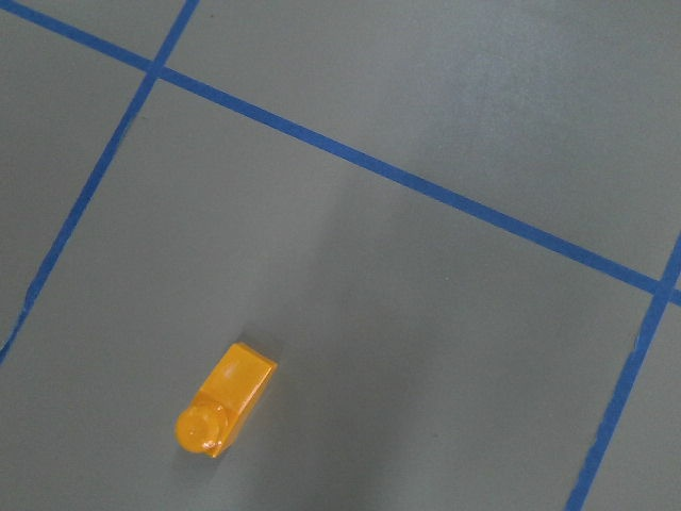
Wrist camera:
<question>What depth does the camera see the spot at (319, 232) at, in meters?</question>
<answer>0.355 m</answer>
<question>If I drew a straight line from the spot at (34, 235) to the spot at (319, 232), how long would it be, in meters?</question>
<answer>0.216 m</answer>
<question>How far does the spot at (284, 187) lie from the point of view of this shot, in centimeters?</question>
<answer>36.1 cm</answer>
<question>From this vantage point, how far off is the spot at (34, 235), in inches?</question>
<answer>14.6 in</answer>
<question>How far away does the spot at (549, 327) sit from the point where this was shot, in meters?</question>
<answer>0.334 m</answer>
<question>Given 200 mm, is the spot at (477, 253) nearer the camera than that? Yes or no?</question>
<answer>No</answer>
